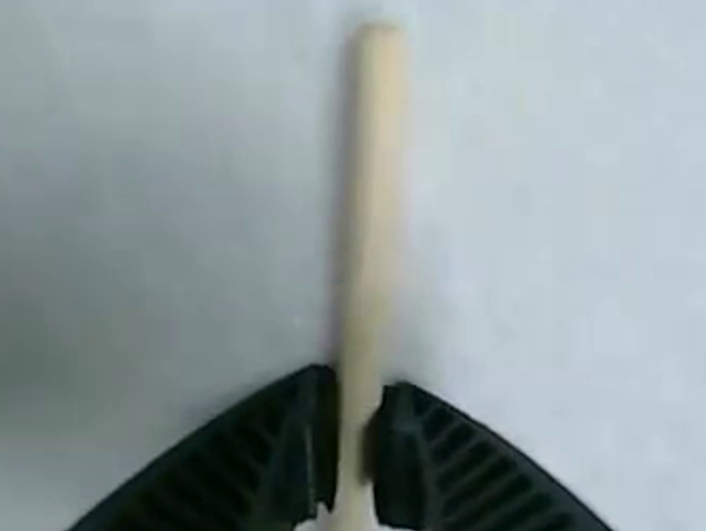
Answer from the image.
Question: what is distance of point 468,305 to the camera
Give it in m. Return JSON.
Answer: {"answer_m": 0.134}

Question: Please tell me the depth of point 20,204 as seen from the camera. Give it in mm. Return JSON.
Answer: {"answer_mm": 125}

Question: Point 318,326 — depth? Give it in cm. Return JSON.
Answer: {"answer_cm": 13.2}

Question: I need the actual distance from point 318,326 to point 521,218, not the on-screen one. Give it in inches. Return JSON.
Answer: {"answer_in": 1.2}

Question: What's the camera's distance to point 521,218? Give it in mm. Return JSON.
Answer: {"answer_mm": 128}

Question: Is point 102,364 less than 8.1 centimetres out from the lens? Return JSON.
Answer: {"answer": false}

